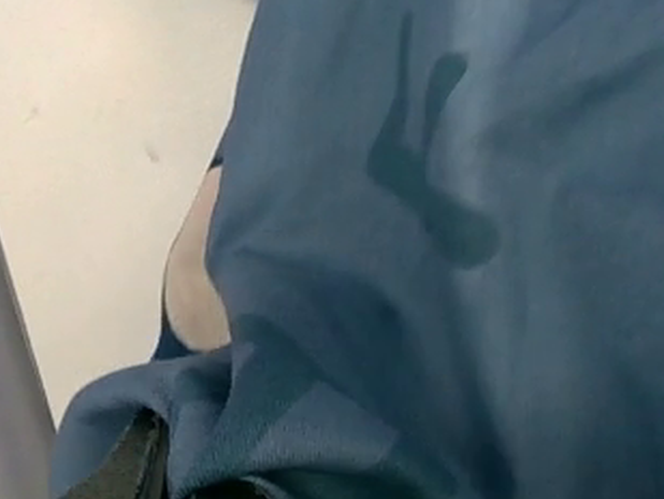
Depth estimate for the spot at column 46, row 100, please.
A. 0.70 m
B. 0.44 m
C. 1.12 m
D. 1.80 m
B.
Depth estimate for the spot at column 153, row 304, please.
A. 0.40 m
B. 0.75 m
A.
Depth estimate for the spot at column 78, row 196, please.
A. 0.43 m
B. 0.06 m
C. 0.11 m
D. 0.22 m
A.
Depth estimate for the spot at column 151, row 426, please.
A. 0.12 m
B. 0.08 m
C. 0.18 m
A.
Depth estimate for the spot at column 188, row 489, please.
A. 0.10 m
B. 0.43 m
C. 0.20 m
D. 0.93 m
A.
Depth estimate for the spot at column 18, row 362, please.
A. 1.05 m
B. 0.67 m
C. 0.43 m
C.
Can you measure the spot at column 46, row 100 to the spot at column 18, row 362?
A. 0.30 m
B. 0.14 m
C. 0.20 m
B.
